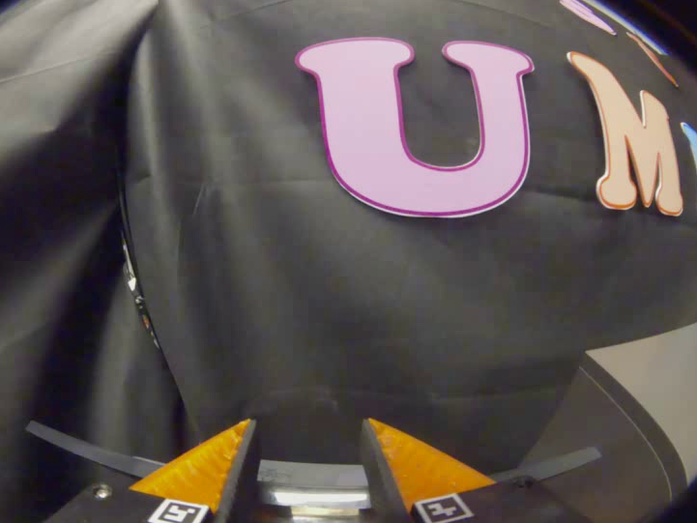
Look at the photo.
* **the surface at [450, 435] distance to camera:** 33.7 cm
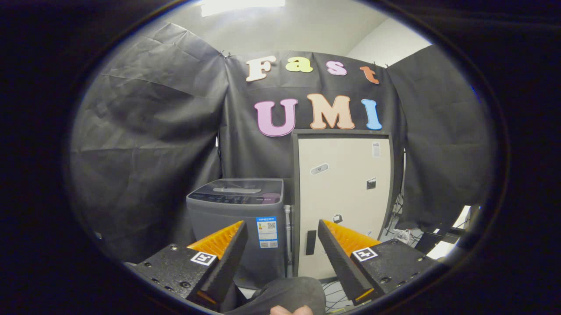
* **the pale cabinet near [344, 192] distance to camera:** 36.5 cm
